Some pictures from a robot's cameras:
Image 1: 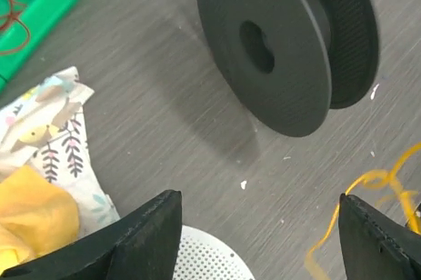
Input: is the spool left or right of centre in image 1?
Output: right
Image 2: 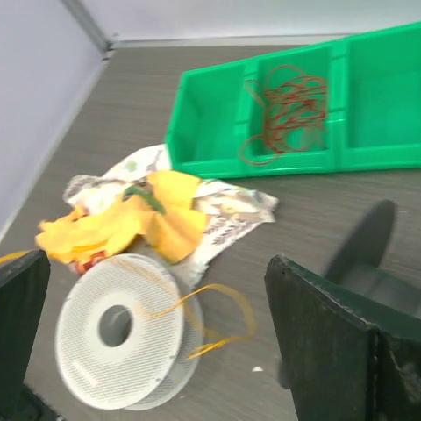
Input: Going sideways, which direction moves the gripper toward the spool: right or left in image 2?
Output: left
